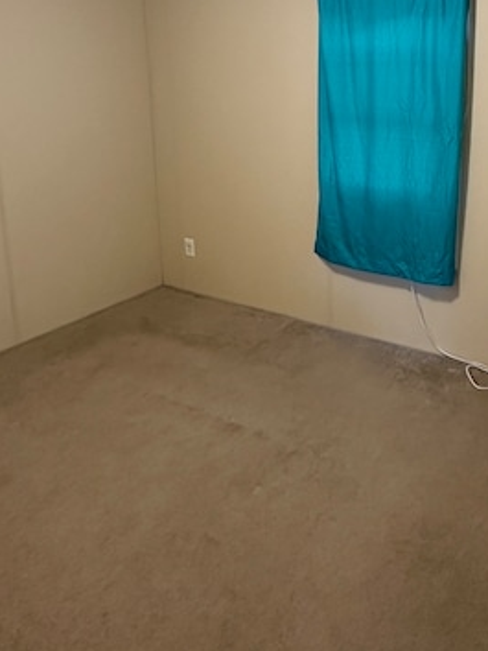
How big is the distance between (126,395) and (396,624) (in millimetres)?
1690

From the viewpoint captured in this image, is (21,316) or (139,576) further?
(21,316)

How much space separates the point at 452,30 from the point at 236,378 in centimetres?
204

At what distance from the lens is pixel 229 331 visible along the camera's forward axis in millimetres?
3718

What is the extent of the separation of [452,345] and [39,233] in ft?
7.97

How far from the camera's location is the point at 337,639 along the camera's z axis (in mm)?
1869

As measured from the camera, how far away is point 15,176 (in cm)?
341

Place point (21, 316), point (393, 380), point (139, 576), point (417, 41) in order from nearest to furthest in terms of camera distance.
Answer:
point (139, 576)
point (417, 41)
point (393, 380)
point (21, 316)

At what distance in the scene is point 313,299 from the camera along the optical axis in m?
3.65

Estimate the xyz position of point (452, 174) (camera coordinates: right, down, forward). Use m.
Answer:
(1.04, -0.75, 2.73)

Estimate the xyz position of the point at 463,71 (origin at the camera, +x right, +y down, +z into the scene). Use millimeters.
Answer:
(1048, -1212, 2513)

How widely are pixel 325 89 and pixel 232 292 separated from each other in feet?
5.10

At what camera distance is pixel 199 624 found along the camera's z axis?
6.47 ft

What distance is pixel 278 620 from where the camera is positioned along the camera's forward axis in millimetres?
1946

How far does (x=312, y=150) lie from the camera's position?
10.7 ft

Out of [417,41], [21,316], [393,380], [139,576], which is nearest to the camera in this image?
[139,576]

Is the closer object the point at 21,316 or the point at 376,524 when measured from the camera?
the point at 376,524

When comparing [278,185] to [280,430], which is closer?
[280,430]

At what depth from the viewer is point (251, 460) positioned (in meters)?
2.61

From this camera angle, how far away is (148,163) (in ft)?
13.3

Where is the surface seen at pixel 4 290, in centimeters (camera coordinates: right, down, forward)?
(-128, -25, 357)

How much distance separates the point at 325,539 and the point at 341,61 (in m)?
2.20

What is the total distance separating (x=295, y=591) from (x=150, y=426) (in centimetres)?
109
